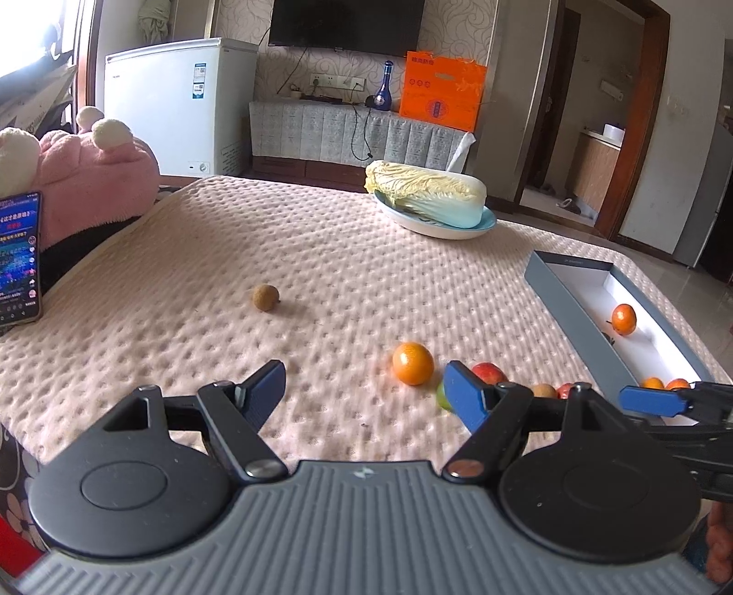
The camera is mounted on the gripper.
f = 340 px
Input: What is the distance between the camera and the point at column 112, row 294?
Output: 0.28 metres or so.
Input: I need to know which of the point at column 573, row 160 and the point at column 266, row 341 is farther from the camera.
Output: The point at column 573, row 160 is further away.
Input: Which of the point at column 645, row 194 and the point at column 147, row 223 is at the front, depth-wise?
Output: Should be the point at column 147, row 223.
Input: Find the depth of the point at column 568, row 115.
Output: 2.80 metres.
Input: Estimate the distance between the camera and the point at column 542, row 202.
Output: The camera is 2.76 metres from the point at column 542, row 202.
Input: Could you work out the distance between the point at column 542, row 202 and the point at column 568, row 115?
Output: The distance is about 1.15 metres.
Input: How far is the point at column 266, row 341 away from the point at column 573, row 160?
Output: The distance is about 3.87 metres.
